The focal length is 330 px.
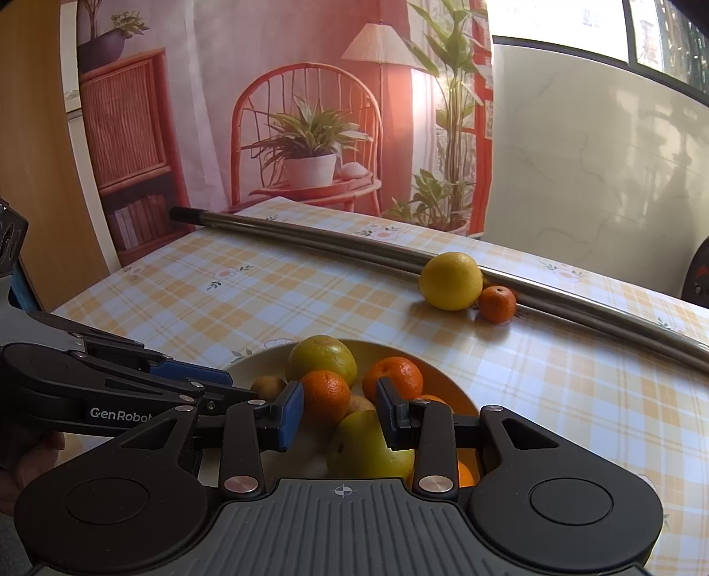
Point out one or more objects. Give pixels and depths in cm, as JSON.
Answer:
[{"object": "small tangerine", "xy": [497, 302], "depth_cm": 28.2}, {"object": "worktop", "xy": [213, 293], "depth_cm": 36.8}, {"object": "big yellow citrus", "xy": [451, 280], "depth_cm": 28.9}, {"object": "long metal pole", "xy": [337, 244], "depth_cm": 41.5}]

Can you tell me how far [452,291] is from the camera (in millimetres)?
291

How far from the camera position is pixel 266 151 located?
723 millimetres

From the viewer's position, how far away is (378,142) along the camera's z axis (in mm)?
837

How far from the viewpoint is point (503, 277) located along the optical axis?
31.1 cm

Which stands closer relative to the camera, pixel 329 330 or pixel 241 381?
pixel 241 381

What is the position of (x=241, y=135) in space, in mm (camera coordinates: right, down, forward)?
(-230, -409, 674)

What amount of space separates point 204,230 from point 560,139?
50.36 inches

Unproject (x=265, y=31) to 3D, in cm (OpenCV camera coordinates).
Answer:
(-17.4, -64.7, 54.8)

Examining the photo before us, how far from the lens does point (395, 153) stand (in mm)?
879

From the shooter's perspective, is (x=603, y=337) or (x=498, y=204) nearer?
(x=603, y=337)

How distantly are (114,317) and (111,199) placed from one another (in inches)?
17.22

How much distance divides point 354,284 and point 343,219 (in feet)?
0.726

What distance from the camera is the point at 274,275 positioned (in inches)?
15.48

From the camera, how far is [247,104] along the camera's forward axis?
63.8 cm

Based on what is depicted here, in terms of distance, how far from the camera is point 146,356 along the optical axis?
18.1 centimetres

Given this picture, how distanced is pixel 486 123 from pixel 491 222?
1.476ft

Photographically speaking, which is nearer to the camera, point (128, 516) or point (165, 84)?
point (128, 516)
